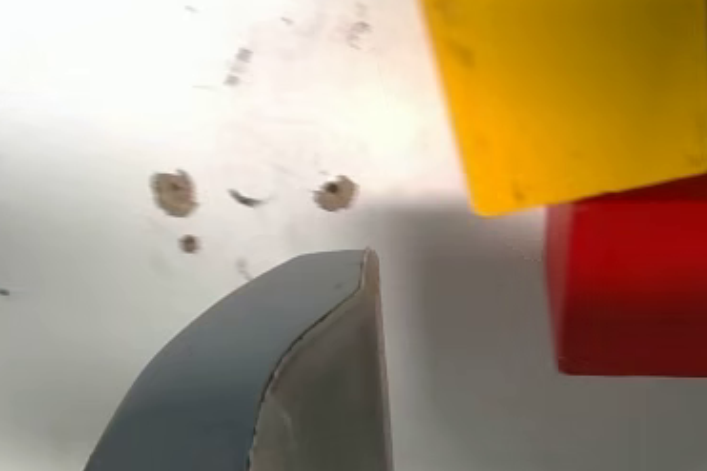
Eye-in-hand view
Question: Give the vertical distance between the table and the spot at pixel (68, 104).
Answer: 0.0 inches.

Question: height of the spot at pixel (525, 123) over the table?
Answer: 1.7 inches.

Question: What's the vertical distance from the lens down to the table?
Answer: 6.2 inches.

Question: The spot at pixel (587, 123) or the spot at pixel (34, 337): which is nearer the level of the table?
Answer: The spot at pixel (34, 337).

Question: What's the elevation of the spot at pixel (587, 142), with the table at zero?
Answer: 1.7 inches.

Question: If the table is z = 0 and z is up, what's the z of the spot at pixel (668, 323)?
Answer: 1.7 inches.

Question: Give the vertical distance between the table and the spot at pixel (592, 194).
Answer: 1.7 inches.

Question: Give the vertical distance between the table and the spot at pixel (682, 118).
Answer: 1.7 inches.

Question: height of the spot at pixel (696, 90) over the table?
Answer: 1.7 inches.

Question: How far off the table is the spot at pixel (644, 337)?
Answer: 1.7 inches.

